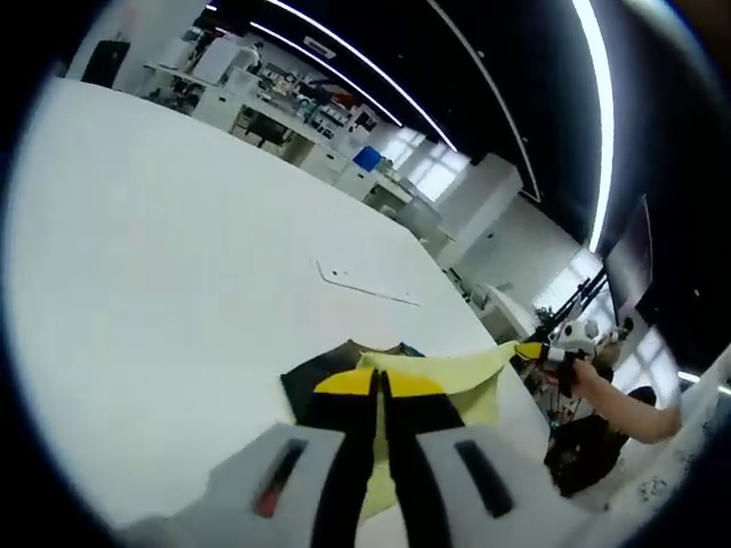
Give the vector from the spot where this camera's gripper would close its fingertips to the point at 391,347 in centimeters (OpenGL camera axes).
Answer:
(2.8, -7.9, -26.3)

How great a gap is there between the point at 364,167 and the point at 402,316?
2.283 metres

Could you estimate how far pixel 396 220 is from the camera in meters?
2.818

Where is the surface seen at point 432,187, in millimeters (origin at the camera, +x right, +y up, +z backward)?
(1382, 1995, -5556)

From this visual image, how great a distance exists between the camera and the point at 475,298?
3.102 metres

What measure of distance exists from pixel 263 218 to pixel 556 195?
483.0 centimetres

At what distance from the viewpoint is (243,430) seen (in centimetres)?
14.8

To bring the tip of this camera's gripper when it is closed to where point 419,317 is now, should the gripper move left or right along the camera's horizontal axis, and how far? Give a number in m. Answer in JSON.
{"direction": "right", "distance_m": 0.104}

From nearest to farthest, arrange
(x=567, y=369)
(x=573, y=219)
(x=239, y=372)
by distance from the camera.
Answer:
(x=239, y=372), (x=567, y=369), (x=573, y=219)

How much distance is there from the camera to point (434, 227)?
2809 millimetres

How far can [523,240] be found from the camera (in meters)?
4.376

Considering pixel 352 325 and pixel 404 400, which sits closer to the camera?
pixel 404 400

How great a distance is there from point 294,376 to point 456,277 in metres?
5.109

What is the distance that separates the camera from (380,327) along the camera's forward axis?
0.418 m

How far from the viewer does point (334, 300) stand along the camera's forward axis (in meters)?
0.385

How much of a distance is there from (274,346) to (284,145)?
10.441 ft

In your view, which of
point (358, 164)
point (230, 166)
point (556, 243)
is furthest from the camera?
point (556, 243)

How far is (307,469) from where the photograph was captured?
0.043 m

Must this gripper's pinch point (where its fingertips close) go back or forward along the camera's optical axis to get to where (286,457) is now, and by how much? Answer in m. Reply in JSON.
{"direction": "back", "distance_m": 0.077}

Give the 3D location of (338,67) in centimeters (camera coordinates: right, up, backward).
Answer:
(-90.4, 491.9, -431.2)

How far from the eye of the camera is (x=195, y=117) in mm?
1241

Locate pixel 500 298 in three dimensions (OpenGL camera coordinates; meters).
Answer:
(1.278, -0.296, -2.223)

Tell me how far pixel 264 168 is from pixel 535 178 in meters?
4.575

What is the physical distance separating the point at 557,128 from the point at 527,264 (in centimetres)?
289.9

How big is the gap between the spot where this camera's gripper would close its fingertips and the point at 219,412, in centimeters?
14.8

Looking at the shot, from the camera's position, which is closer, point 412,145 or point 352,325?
point 352,325

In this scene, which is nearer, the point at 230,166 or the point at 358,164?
the point at 230,166
